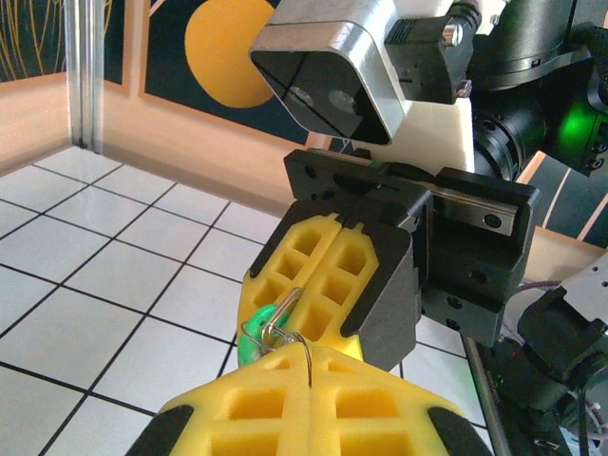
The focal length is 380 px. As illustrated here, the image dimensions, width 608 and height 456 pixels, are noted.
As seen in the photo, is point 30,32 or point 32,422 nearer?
point 32,422

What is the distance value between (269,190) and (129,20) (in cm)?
37.0

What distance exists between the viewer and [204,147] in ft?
2.32

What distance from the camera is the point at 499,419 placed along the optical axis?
425mm

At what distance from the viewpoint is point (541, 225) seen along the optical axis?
0.69m

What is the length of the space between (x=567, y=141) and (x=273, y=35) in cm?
17.2

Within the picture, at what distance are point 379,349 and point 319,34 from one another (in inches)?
3.93

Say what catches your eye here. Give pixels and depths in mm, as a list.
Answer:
- white plastic block (439,128): 131 mm

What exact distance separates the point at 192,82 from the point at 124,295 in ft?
1.34

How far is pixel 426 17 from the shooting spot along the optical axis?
9.6 cm

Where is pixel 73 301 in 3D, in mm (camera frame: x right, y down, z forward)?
(-243, 76, 396)

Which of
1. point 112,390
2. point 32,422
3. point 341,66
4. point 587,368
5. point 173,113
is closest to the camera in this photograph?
point 341,66

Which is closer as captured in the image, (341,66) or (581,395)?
(341,66)

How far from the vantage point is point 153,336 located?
1.279 feet

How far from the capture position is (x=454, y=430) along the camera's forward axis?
2.27 inches

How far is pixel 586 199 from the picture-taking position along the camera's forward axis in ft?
2.14

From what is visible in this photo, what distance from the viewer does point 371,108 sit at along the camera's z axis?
108 mm

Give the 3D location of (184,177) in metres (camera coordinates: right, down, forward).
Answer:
(-0.231, -0.104, 0.737)
